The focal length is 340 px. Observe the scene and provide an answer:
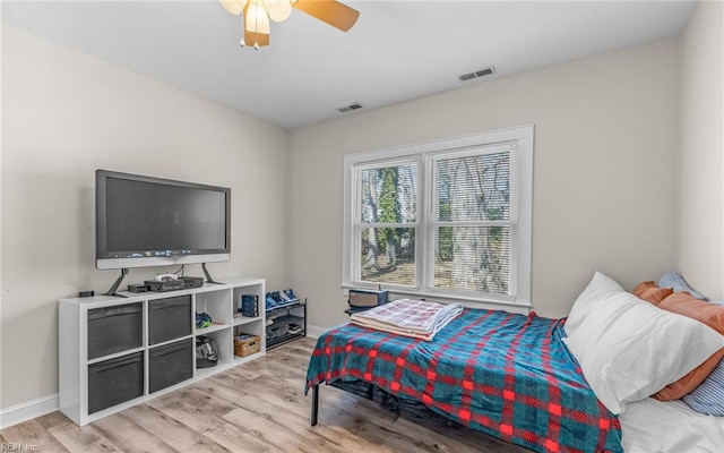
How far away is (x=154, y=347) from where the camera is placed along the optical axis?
8.45ft

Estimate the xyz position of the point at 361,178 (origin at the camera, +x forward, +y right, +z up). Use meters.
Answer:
(3.88, -0.01, 0.55)

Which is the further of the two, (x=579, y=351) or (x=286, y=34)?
(x=286, y=34)

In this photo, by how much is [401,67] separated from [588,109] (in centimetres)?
149

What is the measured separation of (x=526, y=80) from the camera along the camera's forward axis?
284 cm

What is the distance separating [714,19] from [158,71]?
12.3 feet

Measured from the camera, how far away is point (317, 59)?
8.68 ft

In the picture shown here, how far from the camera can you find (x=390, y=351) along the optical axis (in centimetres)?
195

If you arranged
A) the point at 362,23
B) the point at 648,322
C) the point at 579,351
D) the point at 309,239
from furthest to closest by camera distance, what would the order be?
the point at 309,239
the point at 362,23
the point at 579,351
the point at 648,322

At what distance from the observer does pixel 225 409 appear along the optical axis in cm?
240

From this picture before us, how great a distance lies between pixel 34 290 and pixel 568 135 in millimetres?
4078

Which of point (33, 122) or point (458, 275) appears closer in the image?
point (33, 122)

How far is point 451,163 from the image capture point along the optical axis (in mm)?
3246

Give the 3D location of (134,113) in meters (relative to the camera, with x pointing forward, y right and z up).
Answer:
(2.88, -1.95, 0.96)

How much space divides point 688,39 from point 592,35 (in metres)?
0.55

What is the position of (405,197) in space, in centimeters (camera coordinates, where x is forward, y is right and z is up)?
(353, 46, 30)

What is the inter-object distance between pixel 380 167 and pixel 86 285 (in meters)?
2.81

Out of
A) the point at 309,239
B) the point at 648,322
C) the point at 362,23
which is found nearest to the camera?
the point at 648,322

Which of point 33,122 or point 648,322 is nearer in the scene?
point 648,322

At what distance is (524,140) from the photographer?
2832 mm

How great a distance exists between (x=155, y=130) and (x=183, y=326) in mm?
1754

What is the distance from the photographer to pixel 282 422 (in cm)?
221

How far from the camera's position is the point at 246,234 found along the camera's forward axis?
3.81 meters
